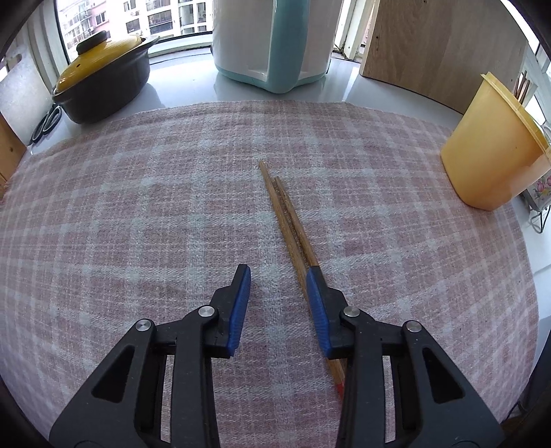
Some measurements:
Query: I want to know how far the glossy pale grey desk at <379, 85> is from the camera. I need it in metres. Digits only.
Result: 0.284
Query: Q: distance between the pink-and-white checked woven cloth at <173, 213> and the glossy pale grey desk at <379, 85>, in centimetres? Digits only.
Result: 36.8
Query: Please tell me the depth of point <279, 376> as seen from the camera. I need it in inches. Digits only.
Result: 4.0
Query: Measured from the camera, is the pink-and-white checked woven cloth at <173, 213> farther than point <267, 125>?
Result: no
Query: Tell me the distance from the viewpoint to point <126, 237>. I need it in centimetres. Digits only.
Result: 13.0
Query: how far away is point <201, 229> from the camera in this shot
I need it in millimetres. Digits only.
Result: 140
